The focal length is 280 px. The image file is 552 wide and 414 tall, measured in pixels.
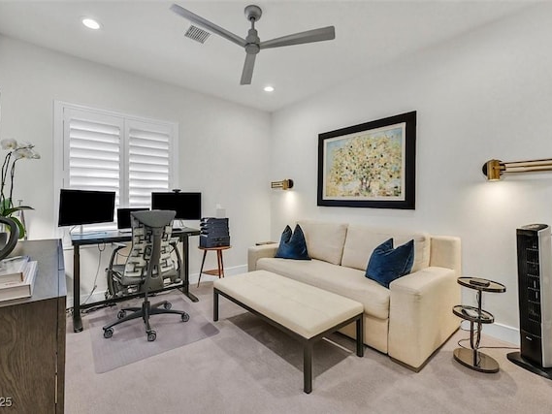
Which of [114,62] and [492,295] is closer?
[492,295]

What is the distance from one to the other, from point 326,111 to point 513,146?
216 cm

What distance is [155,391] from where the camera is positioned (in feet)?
5.83

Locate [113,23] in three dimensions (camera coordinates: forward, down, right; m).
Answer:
(2.46, -1.66, -1.47)

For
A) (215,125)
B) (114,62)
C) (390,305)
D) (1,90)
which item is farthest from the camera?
(215,125)

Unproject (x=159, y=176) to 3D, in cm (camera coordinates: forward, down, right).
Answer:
(364, -40, -155)

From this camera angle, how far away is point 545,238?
1.99 meters

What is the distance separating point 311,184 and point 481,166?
6.75 ft

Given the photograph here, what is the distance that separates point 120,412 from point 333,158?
3.33m

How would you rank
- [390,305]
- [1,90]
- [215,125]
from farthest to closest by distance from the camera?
1. [215,125]
2. [1,90]
3. [390,305]

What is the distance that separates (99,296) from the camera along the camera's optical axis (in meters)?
3.23

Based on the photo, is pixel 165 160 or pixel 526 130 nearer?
pixel 526 130

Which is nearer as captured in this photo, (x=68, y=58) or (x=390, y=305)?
(x=390, y=305)

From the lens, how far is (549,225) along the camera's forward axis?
2252 mm

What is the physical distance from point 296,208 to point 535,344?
2950mm

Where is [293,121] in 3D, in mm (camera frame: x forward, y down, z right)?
(4432, -1362, 272)

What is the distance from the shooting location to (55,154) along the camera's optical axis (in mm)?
2876

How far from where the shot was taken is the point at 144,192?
11.5 ft

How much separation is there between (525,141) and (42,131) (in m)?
4.52

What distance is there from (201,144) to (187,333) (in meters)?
2.57

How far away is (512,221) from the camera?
242cm

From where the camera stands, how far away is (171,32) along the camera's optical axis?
258 centimetres

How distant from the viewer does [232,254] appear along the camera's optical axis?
440 cm
